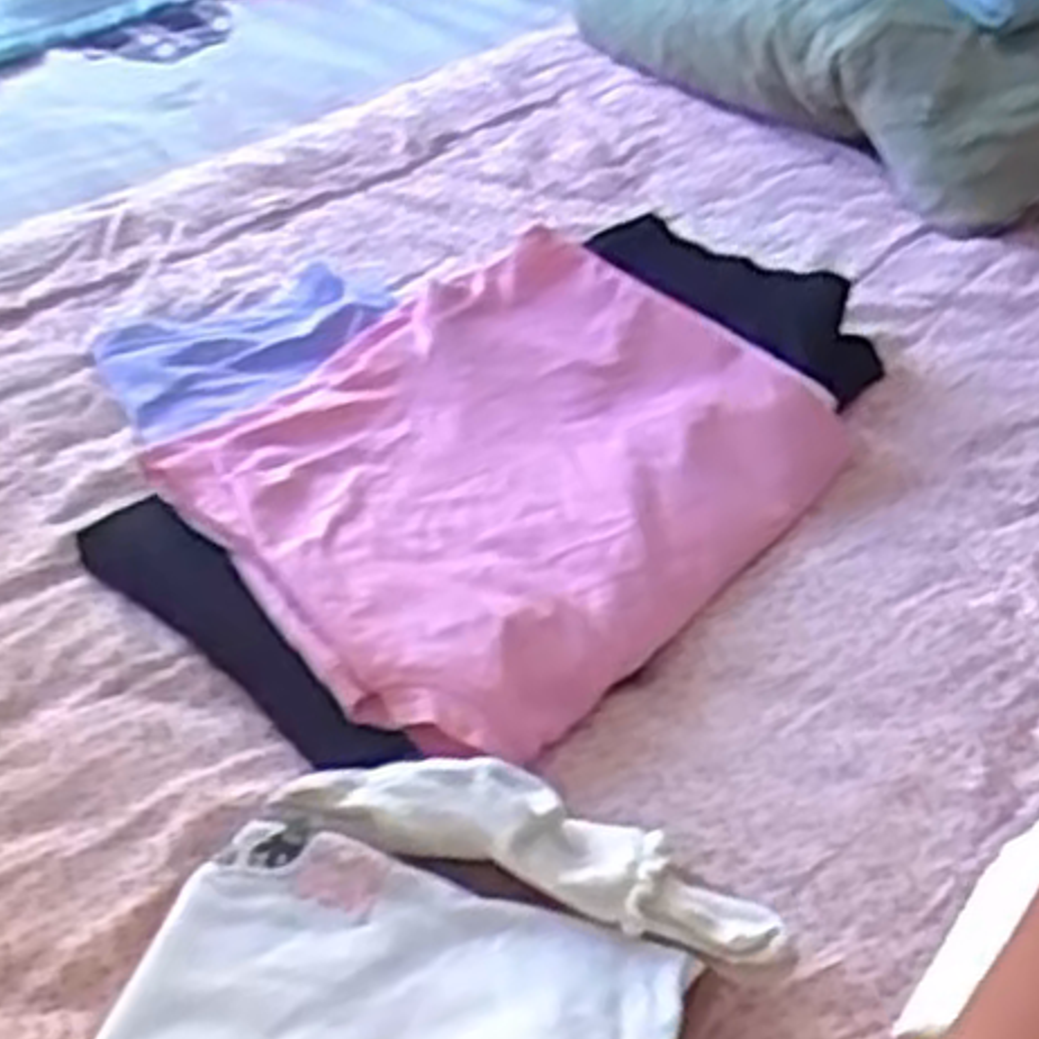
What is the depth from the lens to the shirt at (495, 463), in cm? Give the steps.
Opposite edges: (346, 714), (769, 350)
Actual size parallel to the image plane ~ 30.6 cm
Apparent size = sqrt((769 - 346)**2 + (714 - 350)**2) = 558 px
Focal length ~ 1530 px
Distance = focal length * actual size / apparent size = 1530 * 30.6 / 558 = 83.9 cm
